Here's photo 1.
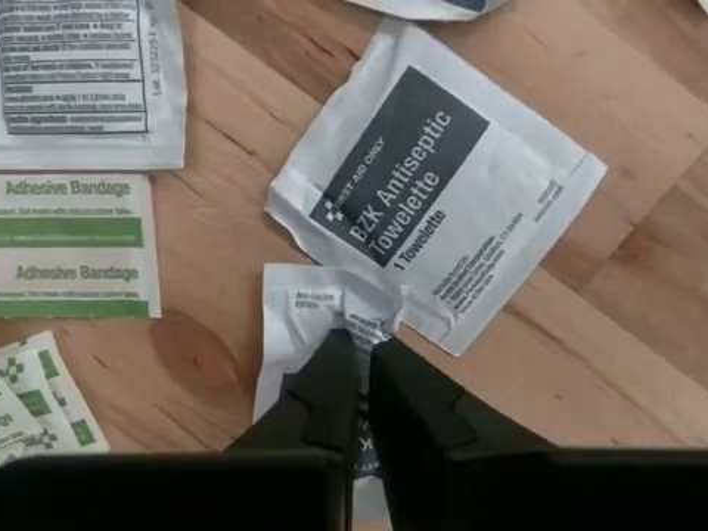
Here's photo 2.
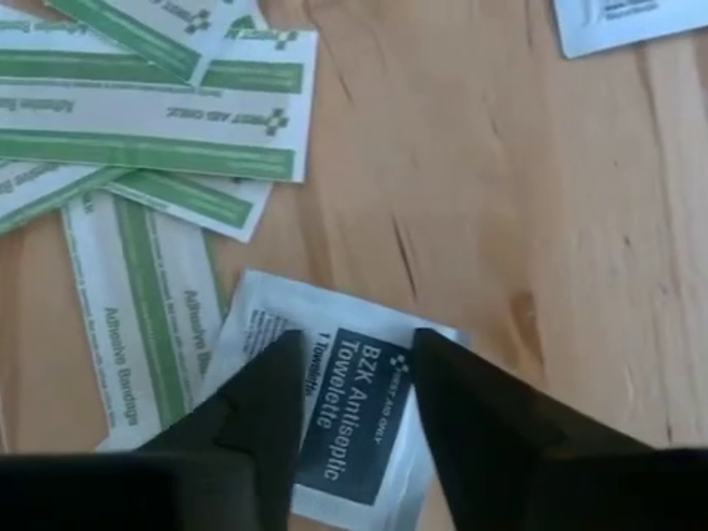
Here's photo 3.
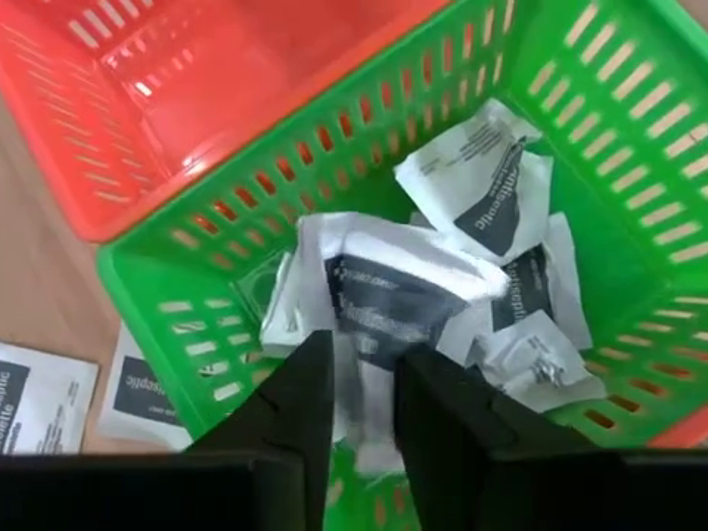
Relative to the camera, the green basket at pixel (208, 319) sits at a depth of 14.4 centimetres.
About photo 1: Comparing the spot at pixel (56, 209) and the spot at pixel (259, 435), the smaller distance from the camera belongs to the spot at pixel (259, 435).
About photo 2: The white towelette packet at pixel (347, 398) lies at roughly 10.8 centimetres from the camera.
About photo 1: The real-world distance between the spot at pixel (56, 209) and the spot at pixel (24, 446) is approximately 4.9 centimetres.
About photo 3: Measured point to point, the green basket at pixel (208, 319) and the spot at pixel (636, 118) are 13.5 centimetres apart.
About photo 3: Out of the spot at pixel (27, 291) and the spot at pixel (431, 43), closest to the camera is the spot at pixel (431, 43).
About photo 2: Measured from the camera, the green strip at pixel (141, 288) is 11.0 centimetres away.
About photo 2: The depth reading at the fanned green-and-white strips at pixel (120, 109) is 10.6 centimetres.
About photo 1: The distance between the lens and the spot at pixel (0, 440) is 9.0 centimetres.
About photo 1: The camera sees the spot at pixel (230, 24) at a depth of 7.5 centimetres.
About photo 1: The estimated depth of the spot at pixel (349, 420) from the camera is 6.7 centimetres.
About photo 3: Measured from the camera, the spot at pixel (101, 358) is 17.3 centimetres away.
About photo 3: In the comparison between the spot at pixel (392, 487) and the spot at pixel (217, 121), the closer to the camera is the spot at pixel (392, 487).
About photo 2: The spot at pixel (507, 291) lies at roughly 11.0 centimetres from the camera.
